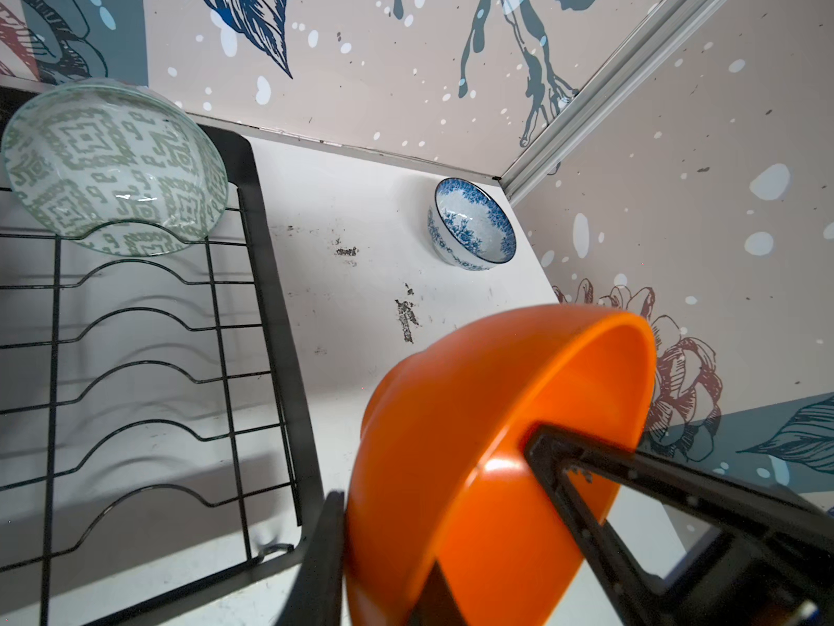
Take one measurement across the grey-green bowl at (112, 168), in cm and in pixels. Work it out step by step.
Physical size ≈ 11.0 cm
Opposite edges: (80, 245), (151, 91)
Size in pixels = √((151 - 80)² + (245 - 91)²) = 170 px
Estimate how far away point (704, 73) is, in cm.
42.7
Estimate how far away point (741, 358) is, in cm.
40.8
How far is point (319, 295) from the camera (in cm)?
33.6
